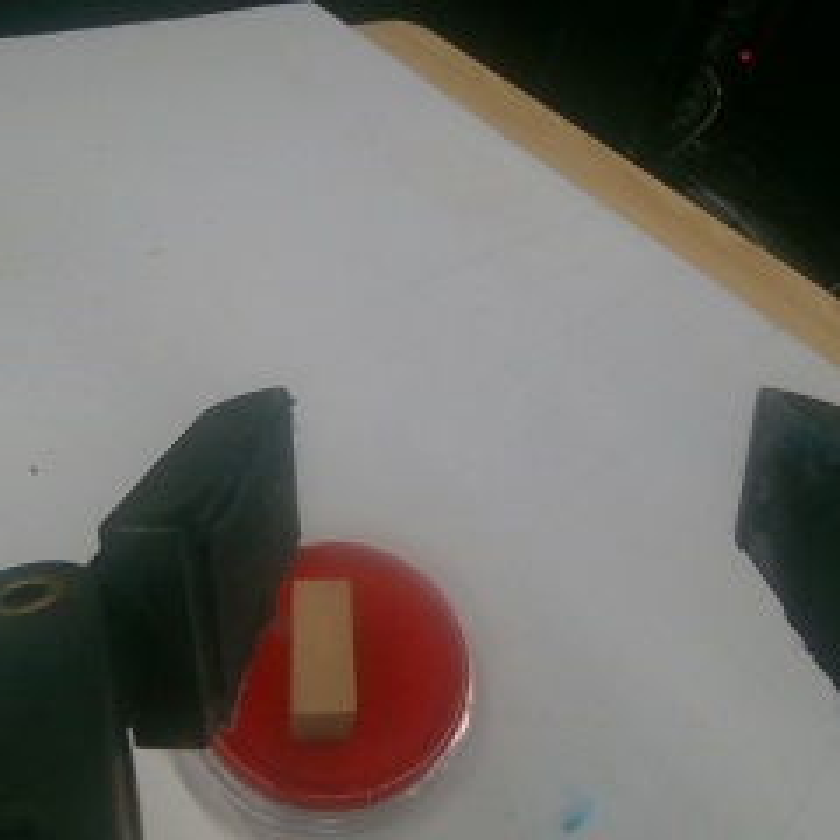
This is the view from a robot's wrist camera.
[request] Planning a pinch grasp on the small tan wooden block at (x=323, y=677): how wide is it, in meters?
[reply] Approximately 0.014 meters
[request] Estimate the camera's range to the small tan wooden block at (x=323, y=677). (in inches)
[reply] Approximately 7.2 inches
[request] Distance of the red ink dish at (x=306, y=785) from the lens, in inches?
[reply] Approximately 7.3 inches
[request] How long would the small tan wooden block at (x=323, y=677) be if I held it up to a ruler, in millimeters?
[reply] Approximately 38 millimeters
